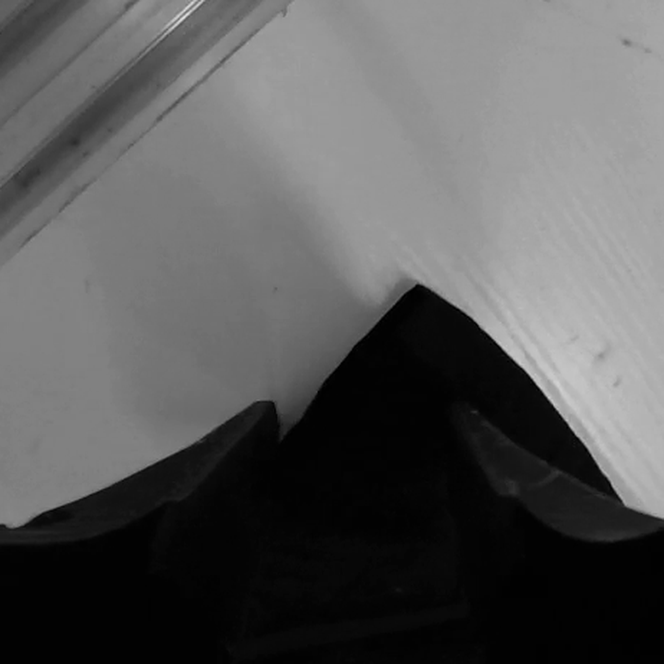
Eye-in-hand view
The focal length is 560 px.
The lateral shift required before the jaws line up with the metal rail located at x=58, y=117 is eight centimetres left.
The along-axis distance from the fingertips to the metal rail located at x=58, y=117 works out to six centimetres.
